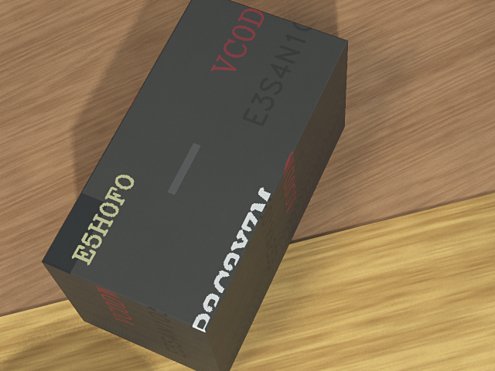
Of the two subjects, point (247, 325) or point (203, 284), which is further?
point (247, 325)

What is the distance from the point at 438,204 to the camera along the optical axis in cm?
45.9

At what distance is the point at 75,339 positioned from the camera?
0.441m

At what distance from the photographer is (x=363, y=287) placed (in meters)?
0.442

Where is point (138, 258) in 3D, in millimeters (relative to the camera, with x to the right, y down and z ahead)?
(-41, 27, 374)

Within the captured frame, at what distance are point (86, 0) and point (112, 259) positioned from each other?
0.195 metres

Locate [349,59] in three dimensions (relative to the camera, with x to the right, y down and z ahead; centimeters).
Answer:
(5.0, -6.2, 49.5)

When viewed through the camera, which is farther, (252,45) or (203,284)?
(252,45)

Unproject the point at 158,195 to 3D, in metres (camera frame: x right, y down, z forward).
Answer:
(-0.034, 0.004, 0.385)

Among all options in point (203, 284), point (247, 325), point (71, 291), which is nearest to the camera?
point (203, 284)

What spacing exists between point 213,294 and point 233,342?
54mm

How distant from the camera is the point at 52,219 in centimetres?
46.9

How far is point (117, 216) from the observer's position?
382 millimetres

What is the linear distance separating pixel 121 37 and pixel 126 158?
0.444 ft

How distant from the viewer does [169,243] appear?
1.233 ft

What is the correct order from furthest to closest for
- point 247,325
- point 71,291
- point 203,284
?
point 247,325 → point 71,291 → point 203,284

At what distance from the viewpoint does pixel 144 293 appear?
36.8 cm

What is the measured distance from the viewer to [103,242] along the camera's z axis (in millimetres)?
378

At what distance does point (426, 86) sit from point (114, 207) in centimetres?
18.0

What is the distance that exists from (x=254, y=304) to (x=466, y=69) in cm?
16.1

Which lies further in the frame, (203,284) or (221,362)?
(221,362)

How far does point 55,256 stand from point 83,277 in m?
0.014

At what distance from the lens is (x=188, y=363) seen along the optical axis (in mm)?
424
